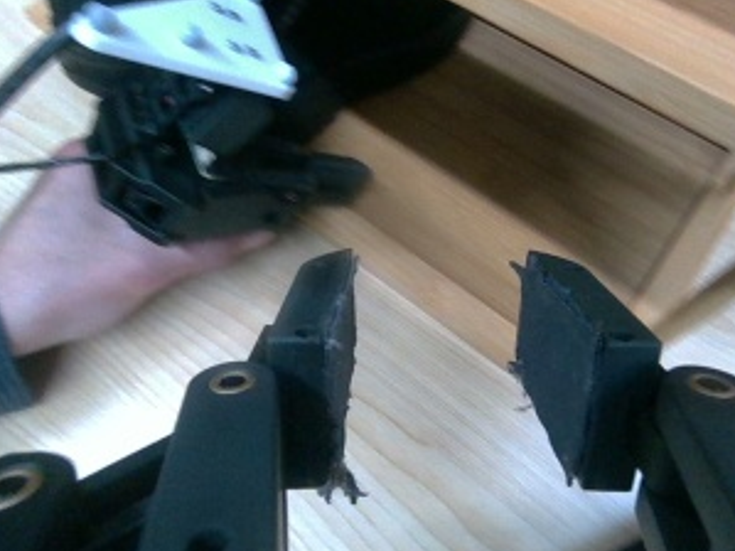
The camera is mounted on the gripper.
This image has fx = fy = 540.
Operator: Let me know the depth of the surface at 625,141. Answer in inches.
Robot: 13.1 in.
Operator: Is it the surface at 242,434 or the surface at 490,296 that's closer to the camera?
Robot: The surface at 242,434.
Operator: How far is it from the surface at 242,434 over to the surface at 202,301, in inches?
Robot: 9.6 in.
